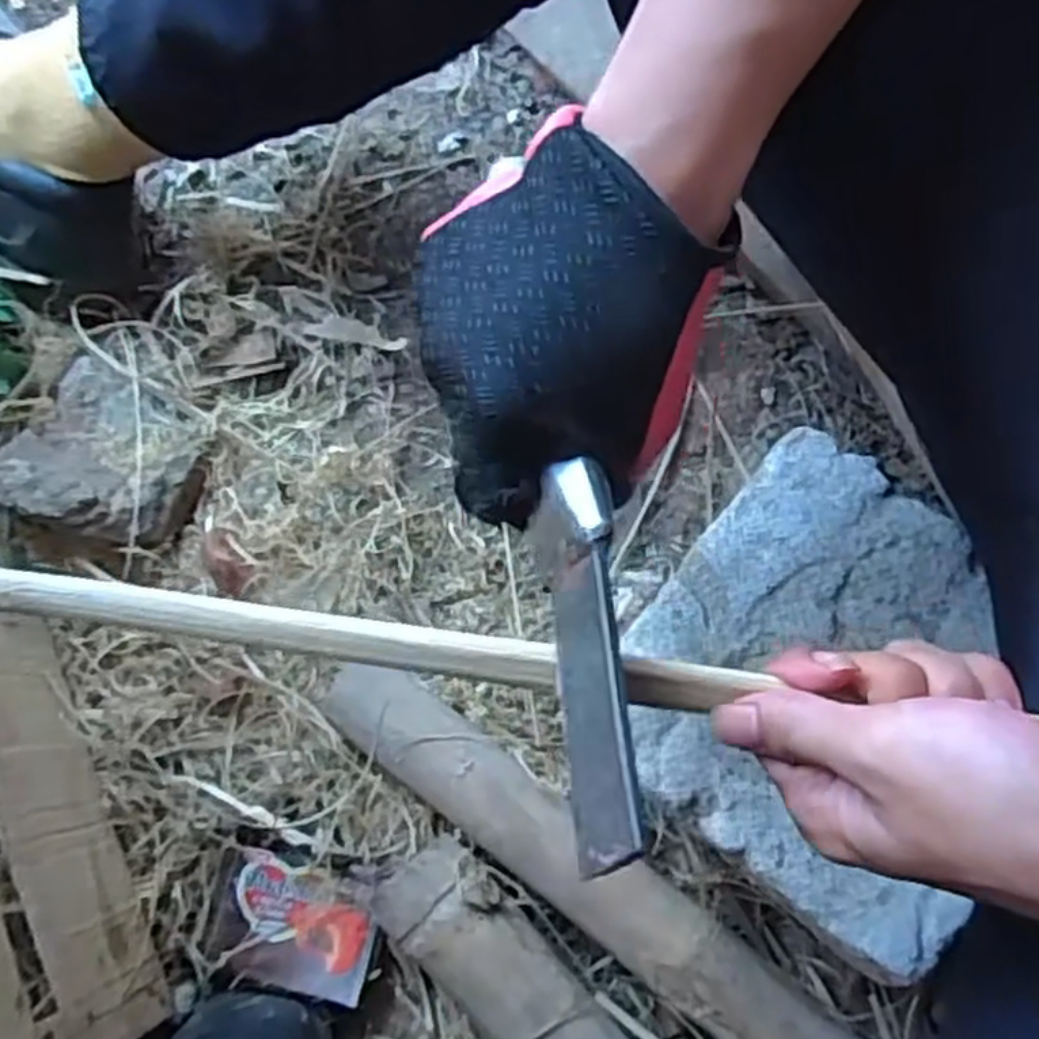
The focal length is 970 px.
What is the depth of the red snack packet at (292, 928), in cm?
51.7
